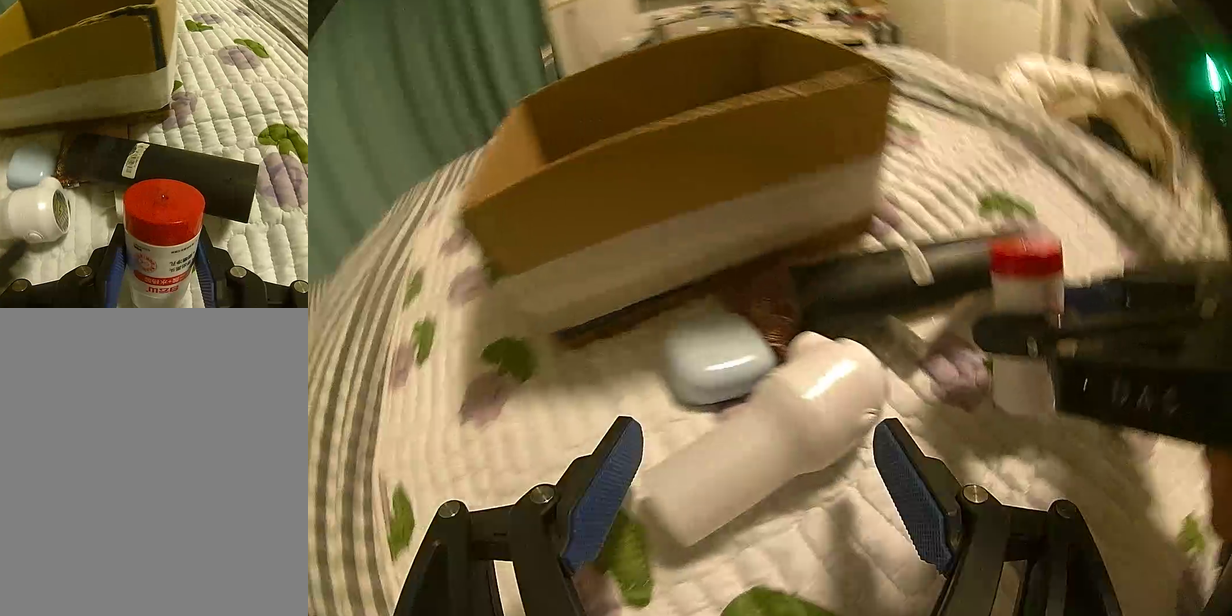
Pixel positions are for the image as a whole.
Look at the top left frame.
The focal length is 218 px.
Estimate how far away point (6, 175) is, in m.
0.18
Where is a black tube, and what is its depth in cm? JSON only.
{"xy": [160, 173], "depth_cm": 14.0}
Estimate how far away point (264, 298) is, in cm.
6.0
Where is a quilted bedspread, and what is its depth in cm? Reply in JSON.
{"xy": [301, 148], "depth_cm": 14.5}
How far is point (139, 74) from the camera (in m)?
0.14
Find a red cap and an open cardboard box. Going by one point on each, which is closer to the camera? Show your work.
Red cap: at (162, 243), depth ≈ 8.3 cm
Open cardboard box: at (76, 42), depth ≈ 10.8 cm
Depths: 8.3 < 10.8
Closer to the camera: red cap
